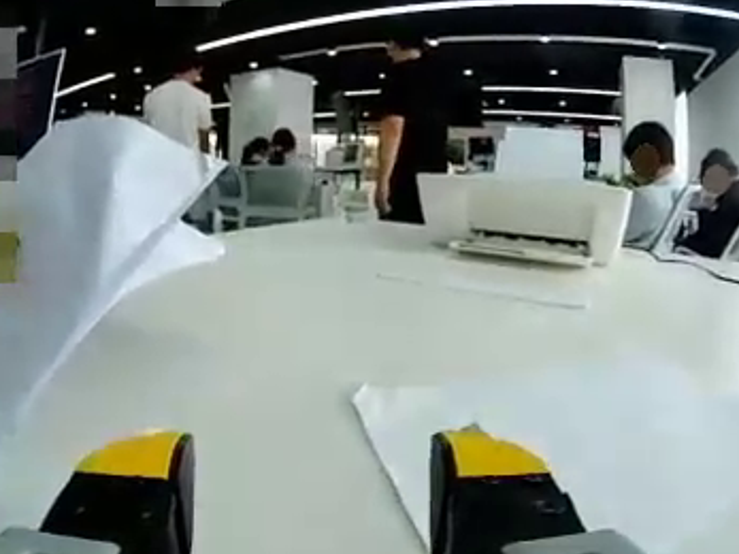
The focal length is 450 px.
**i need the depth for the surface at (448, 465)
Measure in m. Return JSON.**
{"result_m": 0.09}

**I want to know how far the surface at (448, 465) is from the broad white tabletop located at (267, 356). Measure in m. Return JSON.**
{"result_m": 0.28}

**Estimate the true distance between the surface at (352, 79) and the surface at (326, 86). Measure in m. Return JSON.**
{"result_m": 0.36}

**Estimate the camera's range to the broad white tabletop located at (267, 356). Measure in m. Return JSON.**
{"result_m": 0.36}

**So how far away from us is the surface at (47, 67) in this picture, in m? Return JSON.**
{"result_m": 0.62}

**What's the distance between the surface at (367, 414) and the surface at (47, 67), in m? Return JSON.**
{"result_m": 0.84}

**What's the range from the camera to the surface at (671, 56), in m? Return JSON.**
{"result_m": 4.27}

